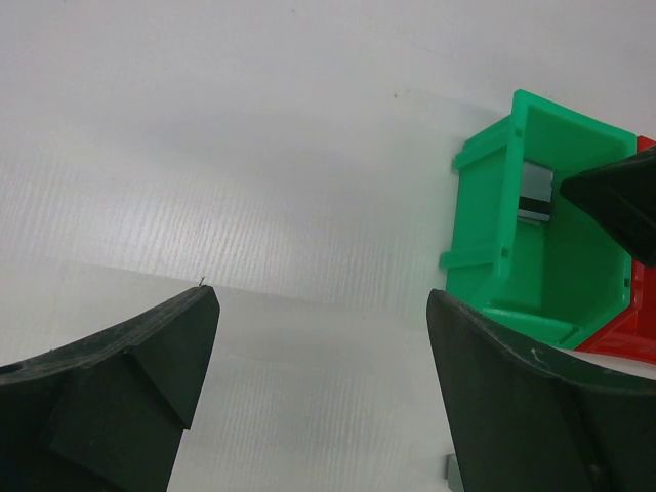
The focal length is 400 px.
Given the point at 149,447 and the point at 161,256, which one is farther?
the point at 161,256

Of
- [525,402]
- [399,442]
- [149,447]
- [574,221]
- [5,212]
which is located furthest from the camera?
[574,221]

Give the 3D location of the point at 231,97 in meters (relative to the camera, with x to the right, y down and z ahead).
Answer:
(-0.078, -0.116, 0.306)

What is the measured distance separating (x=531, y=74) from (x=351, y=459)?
0.393 metres

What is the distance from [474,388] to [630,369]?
1.308 feet

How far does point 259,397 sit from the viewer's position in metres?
0.286

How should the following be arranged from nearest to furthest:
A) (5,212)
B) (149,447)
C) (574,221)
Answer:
(149,447)
(5,212)
(574,221)

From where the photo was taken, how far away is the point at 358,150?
1.086ft

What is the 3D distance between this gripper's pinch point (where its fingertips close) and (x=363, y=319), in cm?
17.2

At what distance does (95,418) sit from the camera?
7.5cm

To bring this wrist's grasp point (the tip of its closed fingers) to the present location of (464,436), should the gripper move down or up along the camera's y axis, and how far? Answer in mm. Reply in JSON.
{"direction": "down", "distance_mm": 32}

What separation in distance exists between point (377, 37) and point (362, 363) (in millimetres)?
278

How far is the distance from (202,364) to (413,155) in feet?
0.880

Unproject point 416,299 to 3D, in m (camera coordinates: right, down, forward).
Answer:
(0.069, 0.041, 0.330)

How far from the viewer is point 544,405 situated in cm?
6.4

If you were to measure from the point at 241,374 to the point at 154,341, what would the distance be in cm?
19.8

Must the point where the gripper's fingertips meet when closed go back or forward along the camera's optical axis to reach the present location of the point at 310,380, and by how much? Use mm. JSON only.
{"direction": "forward", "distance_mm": 148}

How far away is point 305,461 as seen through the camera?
0.950 ft

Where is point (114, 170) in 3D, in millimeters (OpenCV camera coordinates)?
(-151, -55, 276)

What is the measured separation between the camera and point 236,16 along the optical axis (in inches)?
12.42

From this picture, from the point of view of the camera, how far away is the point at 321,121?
0.325 m

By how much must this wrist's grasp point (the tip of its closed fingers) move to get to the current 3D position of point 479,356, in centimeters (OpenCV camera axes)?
(3.9, 0.9, -5.6)

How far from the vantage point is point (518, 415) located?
74mm

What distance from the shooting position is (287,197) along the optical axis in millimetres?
309

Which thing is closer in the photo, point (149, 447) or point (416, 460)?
point (149, 447)

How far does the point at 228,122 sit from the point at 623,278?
0.318 metres

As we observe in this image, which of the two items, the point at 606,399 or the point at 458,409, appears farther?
the point at 458,409
